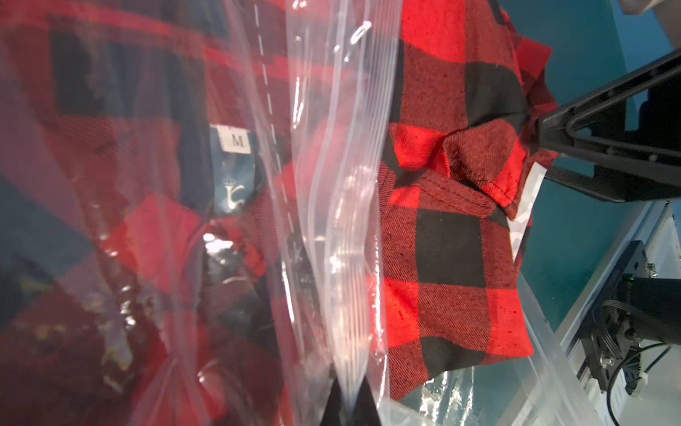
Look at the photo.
[request] Work out how far the surface at (480, 76) is from the camera's viewpoint. I need it in mm. Answer in a sentence.
[reply] Along the camera's viewing axis, the surface at (480, 76) is 149 mm out.
[request] Is the surface at (348, 398) located more distant from the camera compared to the surface at (542, 416)? Answer yes or no.
[reply] No
[request] Give me the range from the camera to the surface at (457, 158). I need it in mm. Answer in a sentence.
[reply] The distance from the camera to the surface at (457, 158) is 141 mm.
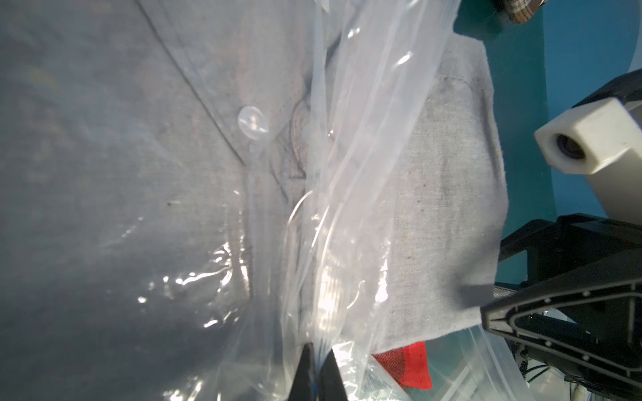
[request] Work out how far the surface at (128, 302) is from the camera's viewpoint. I need it in mm. Answer in a sentence.
[reply] Along the camera's viewing axis, the surface at (128, 302) is 84 mm out.
[request] Is the surface at (91, 289) located more distant from the camera compared to the surface at (422, 273)? Answer yes or no.
[reply] No
[request] Give me the range from the camera to the surface at (160, 288). I need it in mm. Answer in a sentence.
[reply] The distance from the camera to the surface at (160, 288) is 88 mm.
